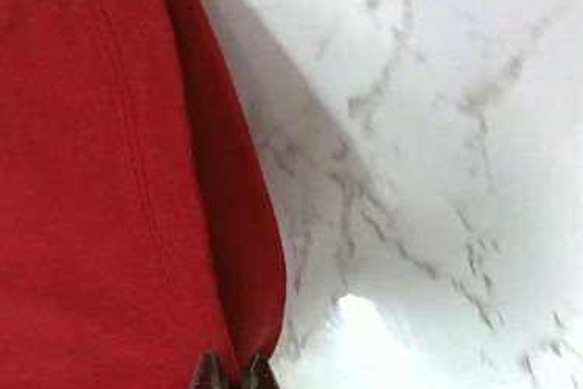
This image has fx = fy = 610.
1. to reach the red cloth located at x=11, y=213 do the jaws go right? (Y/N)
N
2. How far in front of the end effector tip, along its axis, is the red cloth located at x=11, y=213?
approximately 64 millimeters
